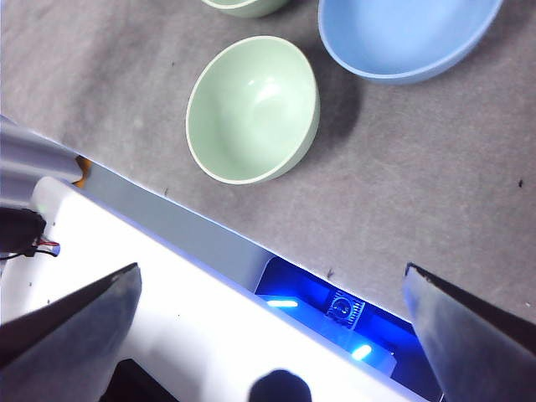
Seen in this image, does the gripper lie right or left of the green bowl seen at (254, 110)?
right
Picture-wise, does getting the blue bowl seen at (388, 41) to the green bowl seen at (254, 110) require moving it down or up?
down
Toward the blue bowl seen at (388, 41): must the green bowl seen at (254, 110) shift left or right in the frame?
right
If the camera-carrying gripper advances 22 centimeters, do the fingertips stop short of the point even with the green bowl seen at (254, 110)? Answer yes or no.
yes
